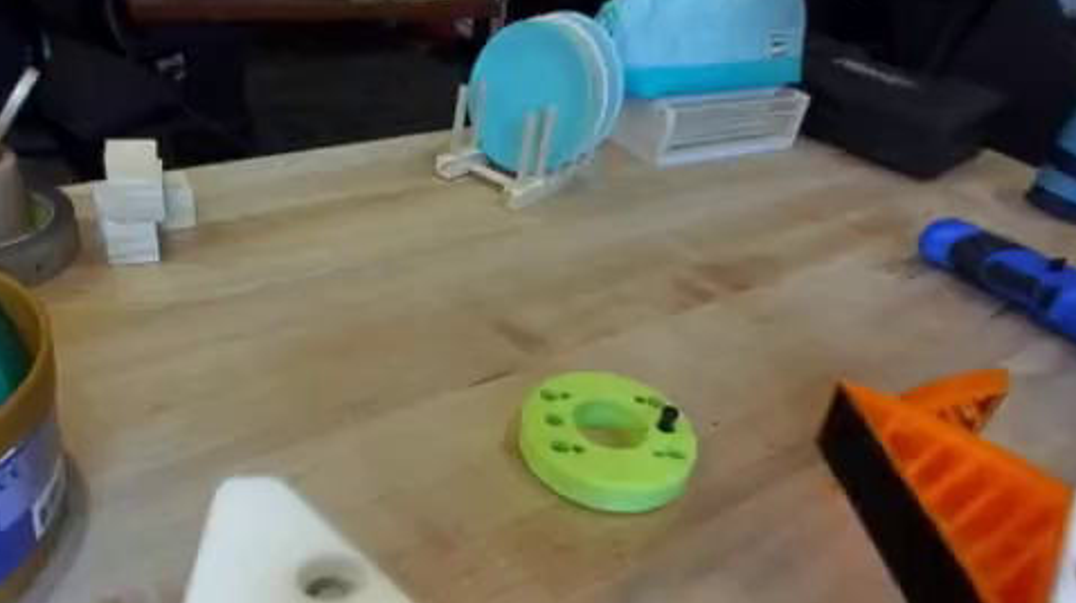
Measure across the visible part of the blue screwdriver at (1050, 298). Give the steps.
True size: about 4.5 cm
Edge pixels: (1038, 322), (1068, 264)
Apparent size = sqrt((1068 - 1038)^2 + (322 - 264)^2) = 65 px
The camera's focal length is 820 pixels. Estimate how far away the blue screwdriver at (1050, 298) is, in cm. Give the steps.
Depth = focal length * true size / apparent size = 820 * 4.5 / 65 = 56.8 cm
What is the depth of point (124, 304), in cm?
49.3
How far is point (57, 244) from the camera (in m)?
0.507
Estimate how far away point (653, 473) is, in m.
0.396
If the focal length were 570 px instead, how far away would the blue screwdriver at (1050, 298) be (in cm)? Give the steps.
Depth = focal length * true size / apparent size = 570 * 4.5 / 65 = 39.5 cm
